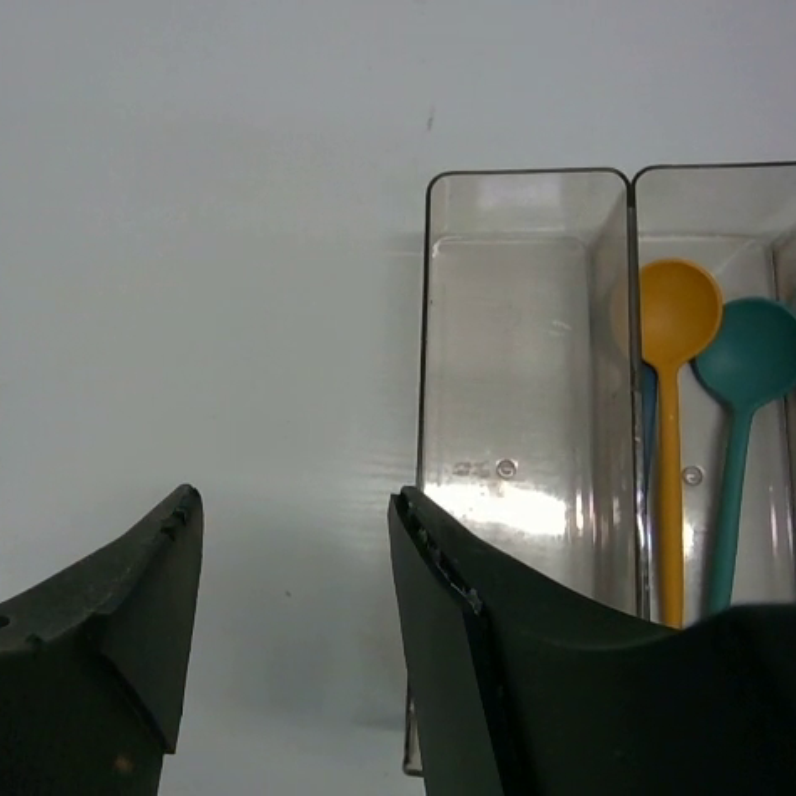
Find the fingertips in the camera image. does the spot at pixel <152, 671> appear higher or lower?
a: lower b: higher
a
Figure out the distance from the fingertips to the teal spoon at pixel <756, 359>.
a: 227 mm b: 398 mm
a
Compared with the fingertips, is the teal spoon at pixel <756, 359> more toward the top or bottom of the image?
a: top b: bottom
a
